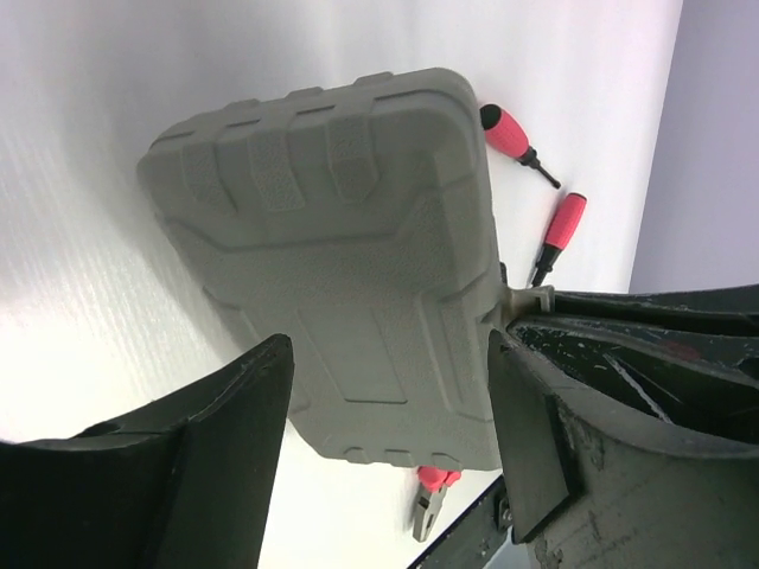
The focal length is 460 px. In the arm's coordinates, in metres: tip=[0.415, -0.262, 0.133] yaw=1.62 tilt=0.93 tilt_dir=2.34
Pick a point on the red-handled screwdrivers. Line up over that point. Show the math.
Red-handled screwdrivers: at (566, 221)
Where the gripper would land: (304, 309)
Offset right in the image ≈ 0.338 m
Offset up in the image ≈ -0.016 m, after correcting for the viewing angle (in raw pixels, the point is above the landing spot)
Image right, in the arm's axes = (cos(yaw), sin(yaw)) = (cos(1.62), sin(1.62)) = (-0.049, 0.999)
Image up, in the arm's axes = (-sin(yaw), cos(yaw)) = (-0.999, -0.049)
Move = offset right * image right + offset up * image up = 0.338 * (-0.049, 0.999) + (-0.016) * (-0.999, -0.049) = (-0.001, 0.338) m
Target = tip + move = (0.415, -0.262) + (-0.001, 0.338) = (0.414, 0.076) m
Distance to move = sqrt((-0.001)^2 + 0.338^2) = 0.338 m
Lined up already (within 0.02 m)? 0.338 >= 0.02, so no
